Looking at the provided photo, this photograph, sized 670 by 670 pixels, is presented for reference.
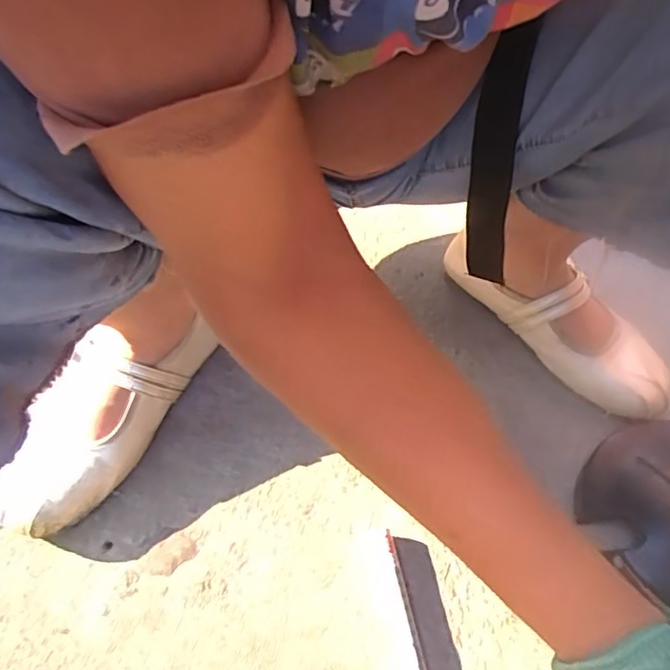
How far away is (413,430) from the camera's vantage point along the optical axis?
269mm

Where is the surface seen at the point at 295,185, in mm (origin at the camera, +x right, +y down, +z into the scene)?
(-16, -62, 235)

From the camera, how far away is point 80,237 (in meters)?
0.22

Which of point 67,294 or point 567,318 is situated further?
point 567,318

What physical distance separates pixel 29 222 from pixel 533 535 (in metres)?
0.23

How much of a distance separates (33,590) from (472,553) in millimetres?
333

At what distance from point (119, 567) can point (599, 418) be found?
40.9 cm

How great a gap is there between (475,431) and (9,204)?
206 mm

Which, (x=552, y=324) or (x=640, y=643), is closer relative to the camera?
(x=640, y=643)

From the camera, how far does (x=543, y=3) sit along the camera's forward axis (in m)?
0.24

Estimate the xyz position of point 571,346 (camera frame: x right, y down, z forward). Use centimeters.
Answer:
(21.5, 0.9, 51.4)

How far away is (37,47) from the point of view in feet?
0.51

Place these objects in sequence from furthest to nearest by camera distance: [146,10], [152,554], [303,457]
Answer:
[303,457] → [152,554] → [146,10]

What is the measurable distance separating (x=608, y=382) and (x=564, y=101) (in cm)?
27.3

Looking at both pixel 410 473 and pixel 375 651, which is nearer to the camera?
pixel 410 473

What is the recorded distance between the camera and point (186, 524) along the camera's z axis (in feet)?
1.51

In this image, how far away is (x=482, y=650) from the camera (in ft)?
1.36

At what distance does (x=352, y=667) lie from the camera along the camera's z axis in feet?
1.33

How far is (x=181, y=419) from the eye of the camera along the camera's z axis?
525 millimetres

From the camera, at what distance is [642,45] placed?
0.28 m

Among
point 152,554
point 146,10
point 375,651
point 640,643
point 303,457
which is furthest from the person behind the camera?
point 303,457

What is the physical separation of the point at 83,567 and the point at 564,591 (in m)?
0.35

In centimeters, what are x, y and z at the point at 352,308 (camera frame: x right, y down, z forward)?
(0.9, -1.3, 26.6)
